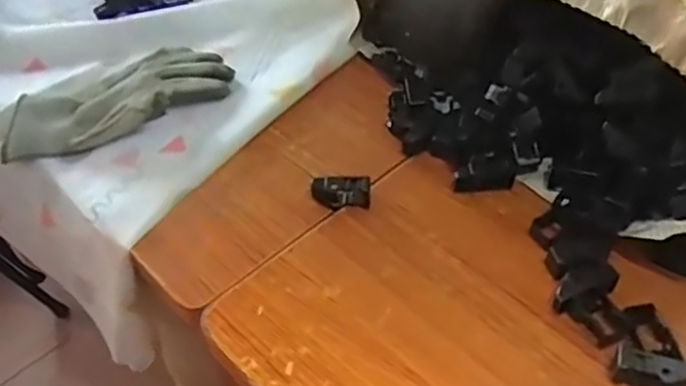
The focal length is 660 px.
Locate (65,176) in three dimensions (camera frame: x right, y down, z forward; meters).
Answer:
(-0.251, -0.015, 0.599)

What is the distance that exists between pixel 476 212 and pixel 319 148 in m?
0.158

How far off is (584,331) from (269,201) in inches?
10.52

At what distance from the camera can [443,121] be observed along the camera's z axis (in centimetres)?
59.3

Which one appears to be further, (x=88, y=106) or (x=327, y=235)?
(x=88, y=106)

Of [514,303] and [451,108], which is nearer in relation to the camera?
[514,303]

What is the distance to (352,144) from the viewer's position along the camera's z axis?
620 mm

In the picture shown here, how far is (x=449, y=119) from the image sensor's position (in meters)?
0.597

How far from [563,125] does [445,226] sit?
0.438 feet

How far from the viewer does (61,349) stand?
3.730 ft

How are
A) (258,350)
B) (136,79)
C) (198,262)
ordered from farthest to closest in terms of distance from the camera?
(136,79), (198,262), (258,350)

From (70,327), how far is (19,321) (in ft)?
0.301

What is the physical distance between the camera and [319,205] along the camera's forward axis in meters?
0.558

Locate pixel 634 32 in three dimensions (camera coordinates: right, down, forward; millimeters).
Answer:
(194, -107, 441)

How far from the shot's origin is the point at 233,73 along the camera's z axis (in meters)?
0.667

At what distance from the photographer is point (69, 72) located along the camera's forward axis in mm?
698

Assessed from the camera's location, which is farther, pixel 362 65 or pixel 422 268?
pixel 362 65

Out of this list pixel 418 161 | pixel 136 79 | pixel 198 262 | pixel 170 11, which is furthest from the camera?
pixel 170 11

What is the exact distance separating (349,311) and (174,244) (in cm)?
15.7

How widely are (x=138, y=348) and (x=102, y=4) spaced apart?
0.406 m

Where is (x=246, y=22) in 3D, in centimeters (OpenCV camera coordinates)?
(-10.8, -19.2, 74.5)

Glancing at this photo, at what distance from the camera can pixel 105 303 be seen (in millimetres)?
564

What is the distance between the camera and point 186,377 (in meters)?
1.035
